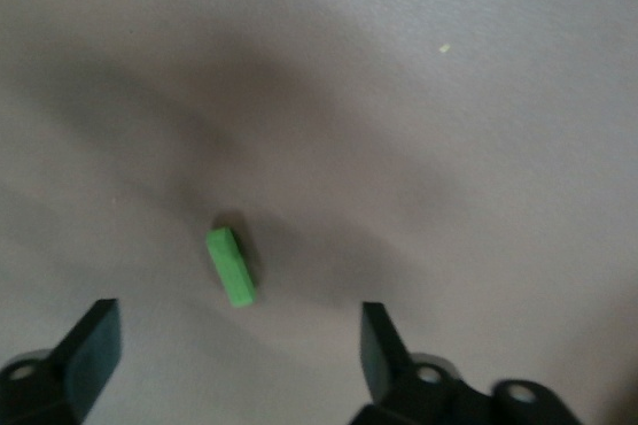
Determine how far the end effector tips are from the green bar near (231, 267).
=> 18 mm
